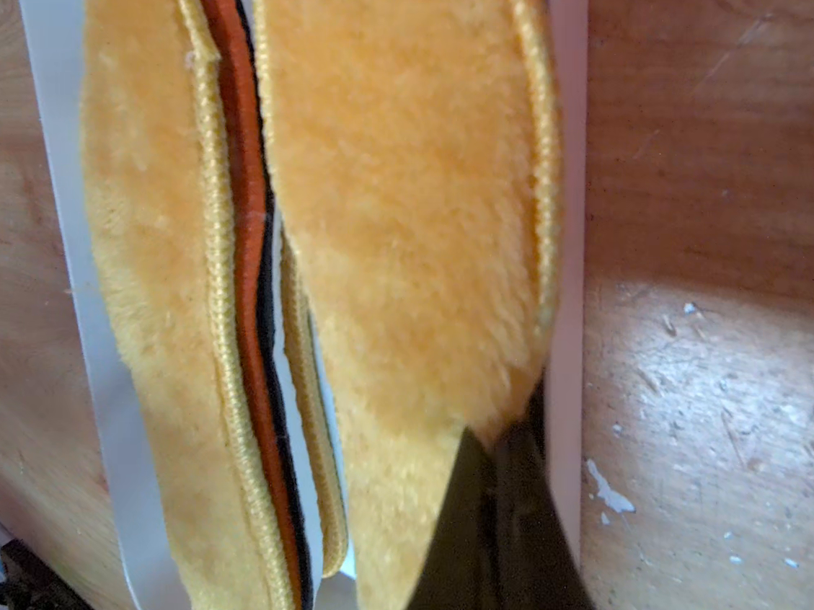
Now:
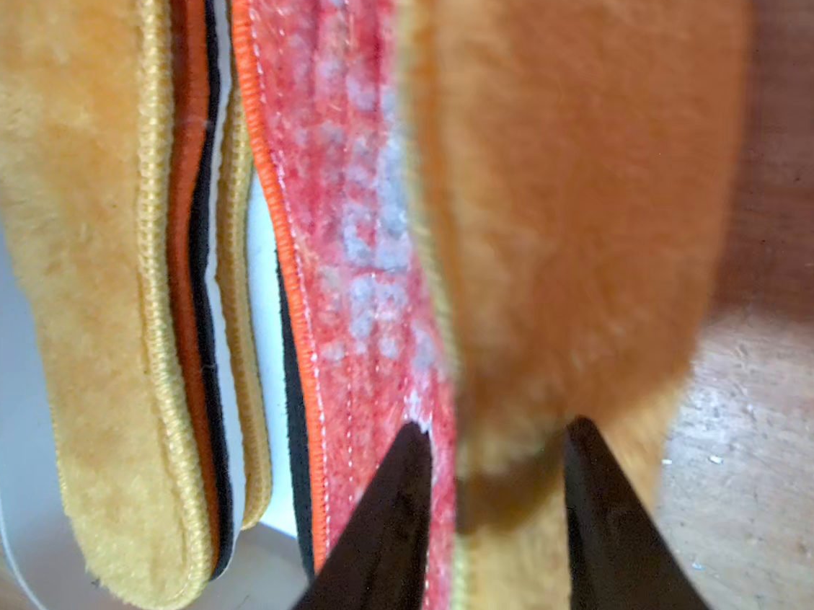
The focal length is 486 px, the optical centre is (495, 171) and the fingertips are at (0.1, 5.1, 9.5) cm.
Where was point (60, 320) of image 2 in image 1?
[156, 394]
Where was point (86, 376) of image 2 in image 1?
[179, 444]
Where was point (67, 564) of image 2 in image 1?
[178, 602]
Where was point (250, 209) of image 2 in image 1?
[305, 291]
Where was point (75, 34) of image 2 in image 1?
[150, 147]
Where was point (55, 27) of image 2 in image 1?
[134, 140]
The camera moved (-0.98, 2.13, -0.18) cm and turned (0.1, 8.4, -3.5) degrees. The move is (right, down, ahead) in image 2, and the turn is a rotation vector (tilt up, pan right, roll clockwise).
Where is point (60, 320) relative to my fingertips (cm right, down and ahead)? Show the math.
Match in image 1: (156, 394)
Lens distortion: small, but non-square pixels can throw off triangulation
Depth by eye ~ 15.2 cm
Right of the camera ~ -13.6 cm
Down from the camera ~ 4.4 cm
Offset = (right, down, depth) - fingertips = (-13.6, 4.4, 15.2) - (0.1, 5.1, 9.5) = (-13.7, -0.7, 5.7) cm
Between the fingers? no
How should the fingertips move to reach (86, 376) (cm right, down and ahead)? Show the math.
Match in image 1: (179, 444)
Lens distortion: small, but non-square pixels can throw off triangulation
Depth by eye ~ 15.3 cm
Right of the camera ~ -12.9 cm
Down from the camera ~ 6.1 cm
Offset = (right, down, depth) - fingertips = (-12.9, 6.1, 15.3) - (0.1, 5.1, 9.5) = (-13.0, 1.0, 5.8) cm
Between the fingers? no
